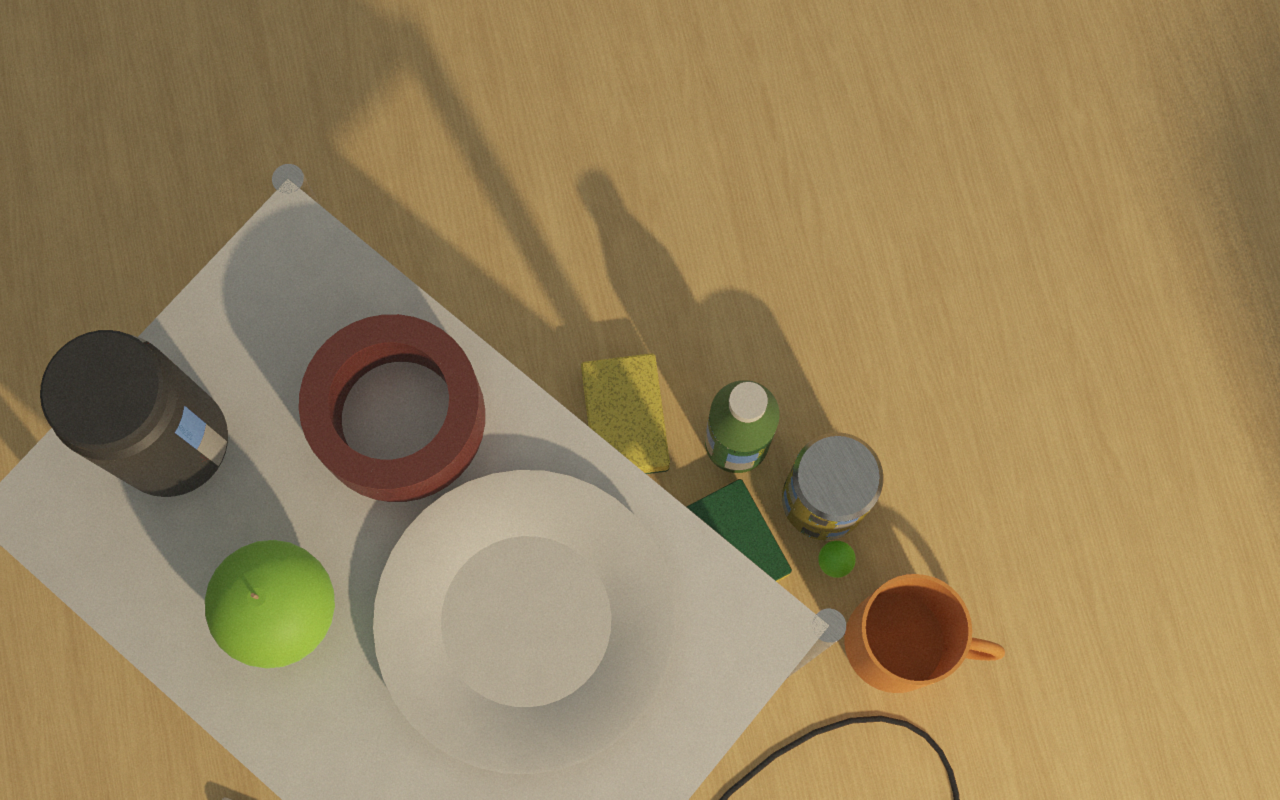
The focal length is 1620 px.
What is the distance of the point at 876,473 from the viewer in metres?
1.312

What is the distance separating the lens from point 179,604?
3.399 feet

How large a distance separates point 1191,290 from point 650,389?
501 mm

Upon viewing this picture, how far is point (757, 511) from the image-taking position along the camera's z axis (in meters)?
1.392

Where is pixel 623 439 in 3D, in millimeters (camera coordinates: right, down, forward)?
(-14, 34, 1401)

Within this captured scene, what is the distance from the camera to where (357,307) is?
108.2 centimetres

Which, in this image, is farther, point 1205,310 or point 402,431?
point 1205,310

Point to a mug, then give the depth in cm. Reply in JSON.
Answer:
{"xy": [912, 635], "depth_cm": 138.7}

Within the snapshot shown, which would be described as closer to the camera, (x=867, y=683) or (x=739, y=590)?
(x=739, y=590)

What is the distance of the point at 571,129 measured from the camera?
4.921ft

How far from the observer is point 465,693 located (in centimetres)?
101.7

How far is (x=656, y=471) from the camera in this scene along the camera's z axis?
141.9cm

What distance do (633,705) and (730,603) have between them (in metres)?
0.091

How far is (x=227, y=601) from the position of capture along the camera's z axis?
967 millimetres

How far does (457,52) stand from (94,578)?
675mm

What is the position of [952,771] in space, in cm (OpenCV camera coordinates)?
(26.3, 31.2, 136.0)

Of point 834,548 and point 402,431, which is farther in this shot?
point 834,548

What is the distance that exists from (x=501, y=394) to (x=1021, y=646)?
1.870 ft
